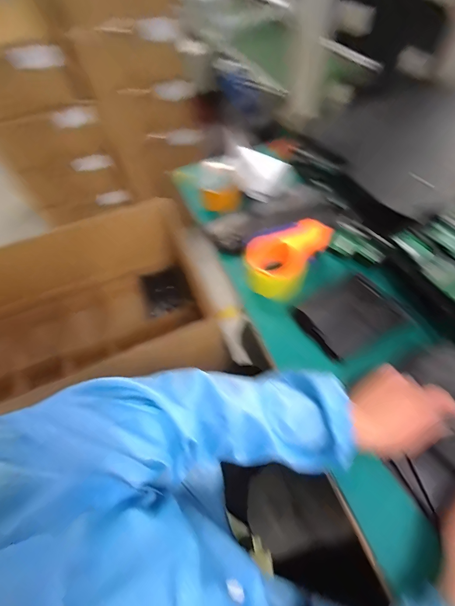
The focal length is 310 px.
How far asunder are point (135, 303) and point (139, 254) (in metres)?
0.158

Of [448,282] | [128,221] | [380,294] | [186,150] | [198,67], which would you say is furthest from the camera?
[186,150]

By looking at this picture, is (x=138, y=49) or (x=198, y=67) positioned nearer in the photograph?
(x=138, y=49)

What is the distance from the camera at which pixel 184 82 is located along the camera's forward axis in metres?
1.285

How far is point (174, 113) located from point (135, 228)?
2.977ft

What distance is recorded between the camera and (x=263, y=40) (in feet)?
4.206

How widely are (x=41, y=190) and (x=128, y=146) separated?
462 millimetres

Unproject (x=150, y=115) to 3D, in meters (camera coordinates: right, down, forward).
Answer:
(-0.349, -0.848, 1.368)

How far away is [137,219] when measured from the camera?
0.842m

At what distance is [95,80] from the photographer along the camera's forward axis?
1.141m

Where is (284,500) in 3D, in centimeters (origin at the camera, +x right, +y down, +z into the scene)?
(16.6, 57.5, 90.9)

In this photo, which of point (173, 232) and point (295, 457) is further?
point (173, 232)

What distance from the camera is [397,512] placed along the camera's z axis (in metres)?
0.389

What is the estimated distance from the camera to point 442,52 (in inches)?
64.20

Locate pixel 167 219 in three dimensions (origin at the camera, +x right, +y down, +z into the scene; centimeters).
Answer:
(-16.5, -23.3, 84.1)

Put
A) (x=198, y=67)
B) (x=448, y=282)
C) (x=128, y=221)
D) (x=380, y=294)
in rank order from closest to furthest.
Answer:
1. (x=448, y=282)
2. (x=380, y=294)
3. (x=128, y=221)
4. (x=198, y=67)

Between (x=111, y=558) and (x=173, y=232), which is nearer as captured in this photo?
(x=111, y=558)

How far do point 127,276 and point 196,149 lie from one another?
34.71 inches

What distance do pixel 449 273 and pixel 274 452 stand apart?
14.67 inches

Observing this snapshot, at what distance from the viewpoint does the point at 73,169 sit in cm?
132.6

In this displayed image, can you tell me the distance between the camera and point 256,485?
964 mm

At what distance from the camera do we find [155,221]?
2.796ft

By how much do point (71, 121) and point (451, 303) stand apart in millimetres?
1358
